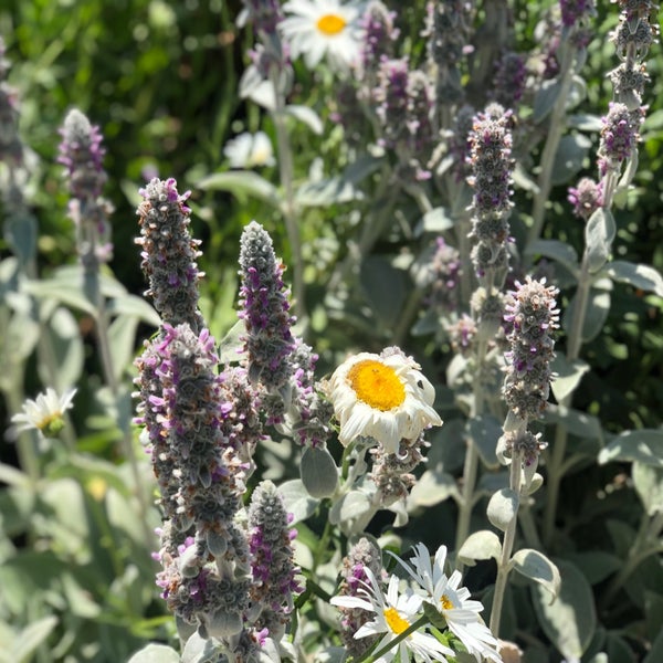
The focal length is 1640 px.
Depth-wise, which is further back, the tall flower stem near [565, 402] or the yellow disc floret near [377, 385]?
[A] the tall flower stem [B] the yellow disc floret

A

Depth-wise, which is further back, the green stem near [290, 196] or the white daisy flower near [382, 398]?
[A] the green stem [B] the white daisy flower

A

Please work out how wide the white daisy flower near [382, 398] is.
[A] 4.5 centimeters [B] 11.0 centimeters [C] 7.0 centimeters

A

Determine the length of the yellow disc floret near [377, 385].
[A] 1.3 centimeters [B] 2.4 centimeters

B

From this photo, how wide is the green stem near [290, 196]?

0.5 centimeters

